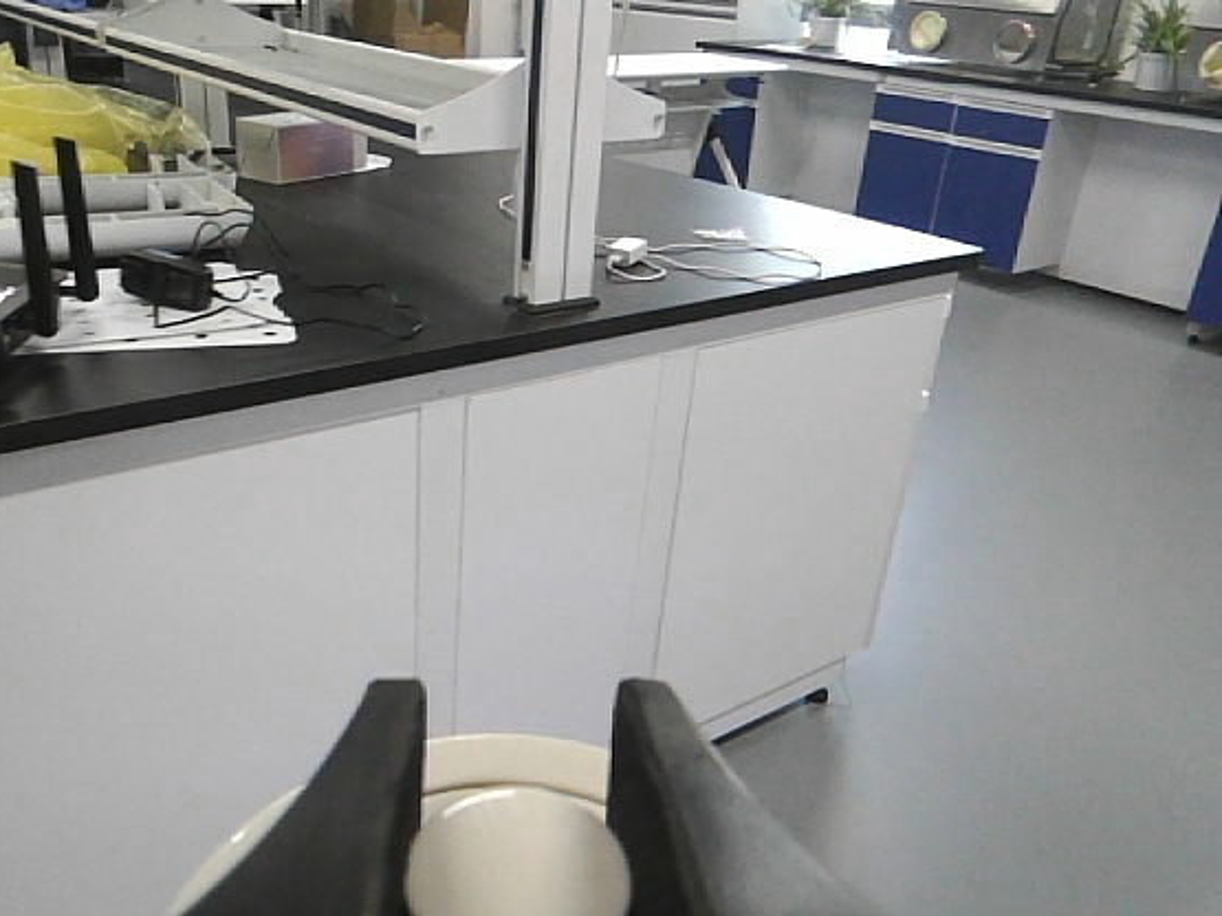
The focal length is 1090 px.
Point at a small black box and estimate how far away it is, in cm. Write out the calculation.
Pixel: (166, 278)
Edges: (120, 274), (214, 286)
Apparent span = sqrt((214 - 120)**2 + (286 - 274)**2) = 95 px
Real span ~ 10.1 cm
Depth = focal length * real span / apparent span = 1090 * 10.1 / 95 = 115.9 cm
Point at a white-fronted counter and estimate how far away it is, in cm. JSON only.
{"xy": [472, 505], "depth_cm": 123.1}
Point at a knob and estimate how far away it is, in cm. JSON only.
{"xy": [518, 892], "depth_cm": 9.3}
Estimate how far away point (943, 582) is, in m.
2.265
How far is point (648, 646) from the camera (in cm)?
152.1
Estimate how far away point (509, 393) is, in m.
1.198
